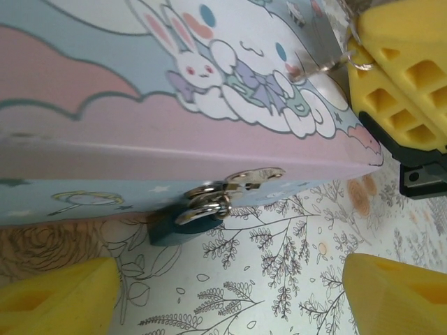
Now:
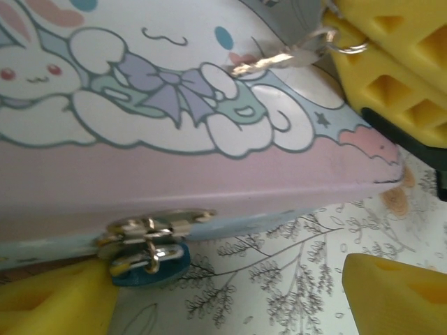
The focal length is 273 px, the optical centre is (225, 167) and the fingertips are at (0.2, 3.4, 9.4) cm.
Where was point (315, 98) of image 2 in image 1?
[333, 101]
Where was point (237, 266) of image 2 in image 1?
[241, 226]
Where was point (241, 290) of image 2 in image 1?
[243, 245]
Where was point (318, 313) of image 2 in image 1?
[297, 274]
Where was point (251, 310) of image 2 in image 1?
[249, 261]
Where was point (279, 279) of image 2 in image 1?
[270, 243]
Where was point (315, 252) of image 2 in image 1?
[298, 228]
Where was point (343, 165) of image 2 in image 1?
[352, 150]
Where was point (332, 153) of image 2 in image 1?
[346, 142]
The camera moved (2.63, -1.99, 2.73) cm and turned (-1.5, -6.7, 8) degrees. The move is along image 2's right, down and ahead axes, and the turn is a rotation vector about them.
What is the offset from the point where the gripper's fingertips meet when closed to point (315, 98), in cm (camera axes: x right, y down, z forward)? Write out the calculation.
Same point in image 1: (333, 101)
Lens distortion: small
With the camera's turn undone = (333, 101) rotated by (1.5, 6.7, -8) degrees = (361, 72)
Shift in x = 361 − 315 = 46 px
Pixels from centre = 361 − 225 = 136 px
Depth = (focal length × move right − pixels from centre × move ahead) / shift = (273 × 2.63 − 136 × 2.73) / 46 = (717.99 − 371.28) / 46 = 346.71 / 46 = 7.5 cm
Right of the camera = (x − centre x) × depth / focal length = (315 − 225) × 7.5 / 273 = 2.5 cm
Down from the camera = (y − centre y) × depth / focal length = (98 − 167) × 7.5 / 273 = -1.9 cm
From the fingertips = (right, down, depth) − fingertips = (2.5, -1.9, 7.5) − (0.2, 3.4, 9.4) = (2.3, -5.3, -1.9) cm
Would closing now pinch that exact spot? no
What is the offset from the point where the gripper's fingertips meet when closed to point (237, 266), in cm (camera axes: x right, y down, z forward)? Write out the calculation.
Same point in image 1: (241, 226)
Lens distortion: small
With the camera's turn undone = (241, 226) rotated by (1.5, 6.7, -8) degrees = (281, 214)
Shift in y = 214 − 266 = -52 px
Pixels from centre = 214 − 167 = 47 px
Depth = (focal length × move down − pixels from centre × move ahead) / shift = (273 × (-1.99) − 47 × 2.73) / (-52) = (-543.27 − 128.31) / (-52) = -671.58 / (-52) = 12.9 cm
Right of the camera = (x − centre x) × depth / focal length = (237 − 225) × 12.9 / 273 = 0.6 cm
Down from the camera = (y − centre y) × depth / focal length = (266 − 167) × 12.9 / 273 = 4.7 cm
From the fingertips = (right, down, depth) − fingertips = (0.6, 4.7, 12.9) − (0.2, 3.4, 9.4) = (0.4, 1.3, 3.5) cm
Would closing now pinch that exact spot? no
